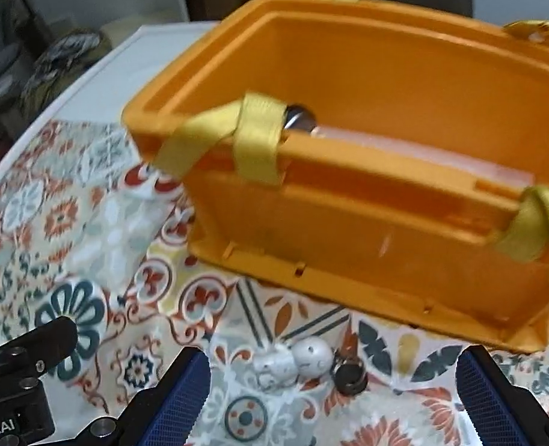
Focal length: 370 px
<question>Quick one: depth of the surface at x=117, y=263?</question>
<answer>31.4 centimetres</answer>
<question>I need to know which of the surface at x=228, y=344 and the surface at x=483, y=390 is farther from the camera.</question>
<answer>the surface at x=228, y=344</answer>
<question>What depth would a depth sensor at the camera report for the surface at x=432, y=68?</question>
<answer>26.0 centimetres</answer>
